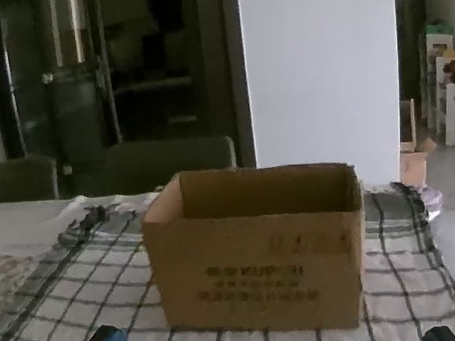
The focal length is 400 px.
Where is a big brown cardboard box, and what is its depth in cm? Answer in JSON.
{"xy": [248, 249], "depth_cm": 39.5}
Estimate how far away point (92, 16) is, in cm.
153.2
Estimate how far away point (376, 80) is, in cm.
142.9
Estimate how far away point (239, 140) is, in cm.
162.1
